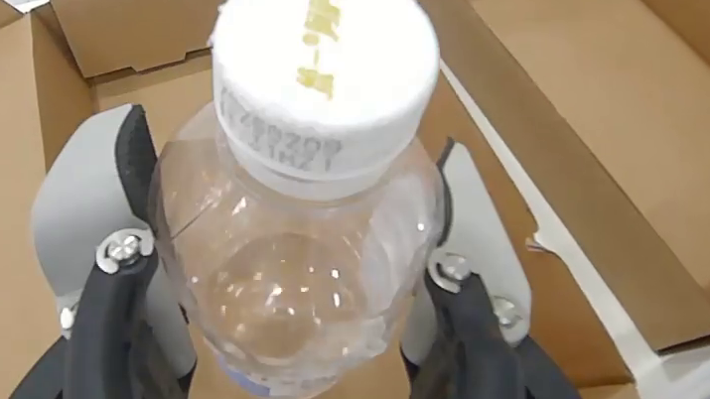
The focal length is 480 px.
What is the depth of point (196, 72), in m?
0.349
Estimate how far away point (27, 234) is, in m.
0.221
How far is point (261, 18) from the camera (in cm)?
7.9
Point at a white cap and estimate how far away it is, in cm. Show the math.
Location: (325, 60)
Endpoints: (213, 81), (435, 81)
Size in pixels = 435 - 213 = 222 px
Physical size ≈ 3.5 cm
Depth = focal length · physical size / size in pixels = 480 · 3.5 / 222 = 7.6 cm
